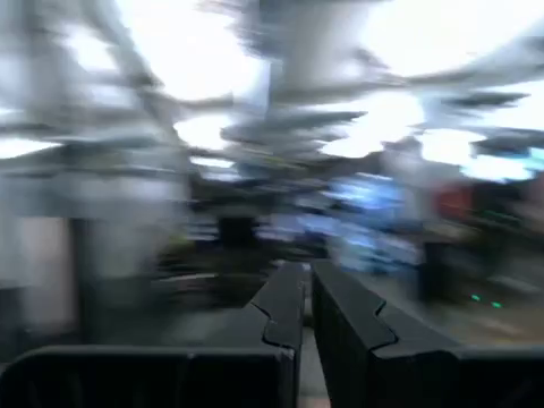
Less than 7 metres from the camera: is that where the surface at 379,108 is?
yes
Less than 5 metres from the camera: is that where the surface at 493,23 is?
yes
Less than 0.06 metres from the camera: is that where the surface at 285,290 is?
no
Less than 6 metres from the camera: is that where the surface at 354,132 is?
yes
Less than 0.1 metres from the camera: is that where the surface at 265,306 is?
yes
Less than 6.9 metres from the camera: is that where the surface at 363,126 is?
yes
